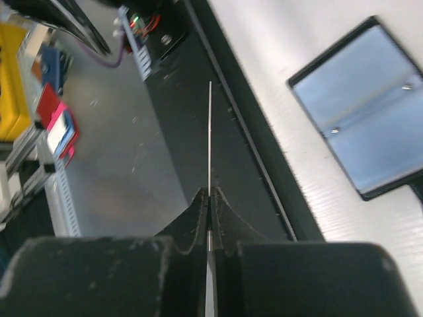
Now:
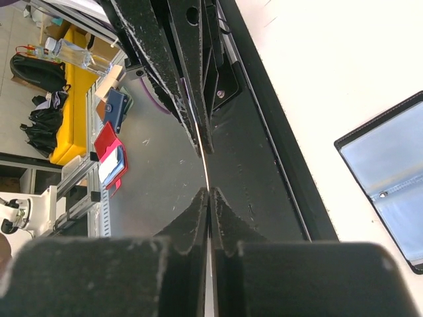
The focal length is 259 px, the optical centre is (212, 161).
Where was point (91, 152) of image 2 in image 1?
[35, 121]
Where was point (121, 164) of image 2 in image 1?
[70, 130]
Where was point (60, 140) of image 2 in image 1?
[3, 113]
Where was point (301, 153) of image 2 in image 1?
[255, 96]
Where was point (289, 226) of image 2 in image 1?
[248, 172]
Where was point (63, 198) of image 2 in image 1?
[16, 174]
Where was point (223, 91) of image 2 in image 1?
[169, 35]
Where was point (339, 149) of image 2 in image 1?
[293, 88]
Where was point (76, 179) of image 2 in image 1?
[25, 152]
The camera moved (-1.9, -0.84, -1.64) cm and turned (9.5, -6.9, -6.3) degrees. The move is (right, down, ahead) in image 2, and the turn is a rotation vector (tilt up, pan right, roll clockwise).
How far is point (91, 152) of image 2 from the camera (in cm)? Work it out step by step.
In image 1: (35, 121)
Lens distortion: small
With the camera's turn undone = (35, 121) rotated by (-9.5, 6.9, 6.3) degrees = (82, 150)
Parallax in x = 82 - 91 = -9 px, too small to triangulate
Depth ≈ 73.8 cm
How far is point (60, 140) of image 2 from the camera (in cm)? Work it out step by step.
In image 1: (3, 113)
Lens distortion: small
With the camera's turn undone = (3, 113) rotated by (-9.5, 6.9, 6.3) degrees = (57, 140)
Parallax in x = 57 - 60 = -3 px, too small to triangulate
Depth ≈ 223.0 cm
